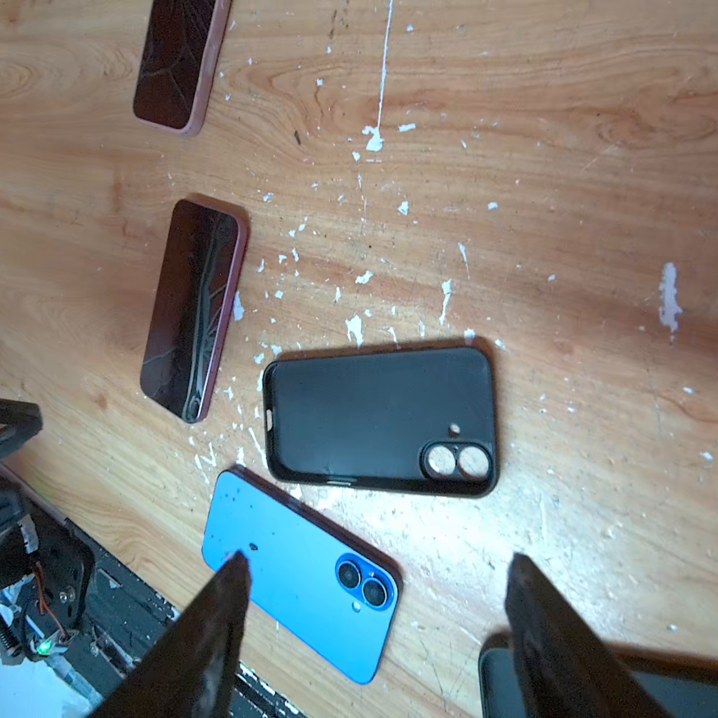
Question: In order to align with the phone at pixel column 325, row 587, should the arm translate left or right?
Answer: left

Question: How much up or down, in tool terms, separates the jaws' aim from the phone at pixel column 325, row 587?
Answer: down 14.8cm

Question: What's the approach distance from the fingertips to the phone at pixel column 325, row 587?
Answer: 9.9cm

